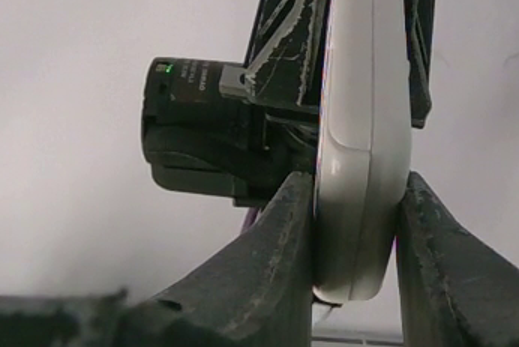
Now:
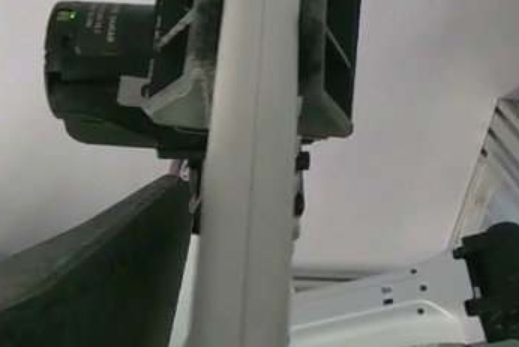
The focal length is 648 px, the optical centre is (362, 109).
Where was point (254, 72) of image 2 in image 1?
moved
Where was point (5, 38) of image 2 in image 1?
[98, 107]
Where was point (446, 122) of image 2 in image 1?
out of view
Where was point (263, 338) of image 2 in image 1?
moved
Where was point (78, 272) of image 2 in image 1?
on the gripper
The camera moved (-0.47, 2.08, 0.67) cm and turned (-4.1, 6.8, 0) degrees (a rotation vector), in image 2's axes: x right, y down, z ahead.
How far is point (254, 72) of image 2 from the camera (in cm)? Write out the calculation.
In image 1: it moved, so can't triangulate
Depth by eye ≈ 12.4 cm
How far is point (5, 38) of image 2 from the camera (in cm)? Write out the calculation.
In image 1: (98, 107)
Lens distortion: small
Without the rotation = (98, 107) rotated by (4.1, -6.8, 0) degrees = (2, 59)
Disparity in y = 59 - 38 = 21 px
Pixels from centre = 59 - 109 = -50 px
Depth = (focal length × move down - pixels from centre × move ahead) / disparity = (648 × 2.08 - (-50) × 0.67) / 21 = (1347.84 - (-33.5)) / 21 = 1381.34 / 21 = 65.8 cm
